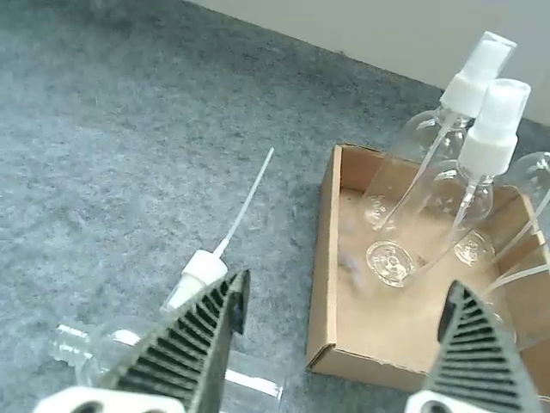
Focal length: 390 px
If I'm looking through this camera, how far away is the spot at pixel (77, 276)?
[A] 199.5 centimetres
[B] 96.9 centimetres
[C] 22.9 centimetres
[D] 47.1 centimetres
[C]
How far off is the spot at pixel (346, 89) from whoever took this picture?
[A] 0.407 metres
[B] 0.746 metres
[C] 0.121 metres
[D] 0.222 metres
[A]
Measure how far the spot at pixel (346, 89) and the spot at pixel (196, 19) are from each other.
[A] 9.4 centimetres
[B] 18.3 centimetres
[B]
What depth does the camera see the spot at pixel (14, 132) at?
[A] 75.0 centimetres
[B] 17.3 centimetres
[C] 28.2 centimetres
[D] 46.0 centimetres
[C]
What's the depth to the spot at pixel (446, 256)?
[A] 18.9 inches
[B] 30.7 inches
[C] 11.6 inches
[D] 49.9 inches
[C]
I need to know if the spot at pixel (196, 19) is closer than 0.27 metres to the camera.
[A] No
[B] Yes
[A]
